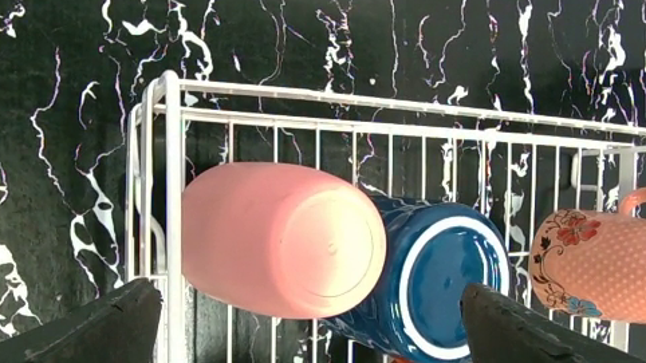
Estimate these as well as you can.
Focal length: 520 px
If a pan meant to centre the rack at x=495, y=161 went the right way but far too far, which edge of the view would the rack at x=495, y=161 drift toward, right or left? Left.
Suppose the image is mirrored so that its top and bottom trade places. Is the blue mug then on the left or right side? Right.
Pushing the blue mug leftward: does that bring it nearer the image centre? Yes.
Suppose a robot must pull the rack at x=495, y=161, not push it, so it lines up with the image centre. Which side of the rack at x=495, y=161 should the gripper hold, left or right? Left.
